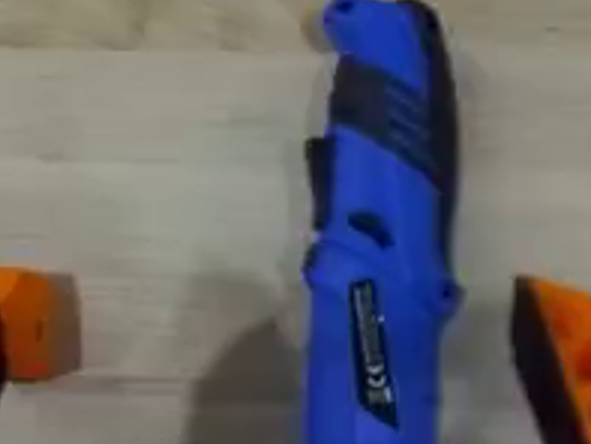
How far away does the screwdriver near (376, 301) sit from the point where this was shot? Use millimetres. Answer in a sentence.
Answer: It's roughly 376 millimeters from the lens.
How far away does the spot at (538, 202) sit from the point where this was shot? Use millimetres. Answer in a sentence.
Answer: It's roughly 423 millimeters from the lens.
How far away does the spot at (451, 142) sit from the point where this was shot? Use millimetres. Answer in a sentence.
Answer: It's roughly 399 millimeters from the lens.
How far away does the spot at (166, 118) sit from the point where this was shot? Use millimetres. Answer in a sentence.
Answer: It's roughly 432 millimeters from the lens.
How far away does the spot at (457, 196) sit from the point where this was shot? Use millimetres. Answer in a sentence.
Answer: It's roughly 424 millimeters from the lens.
How far away does the spot at (574, 283) sit from the point where this was shot? Use millimetres. Answer in a sentence.
Answer: It's roughly 416 millimeters from the lens.
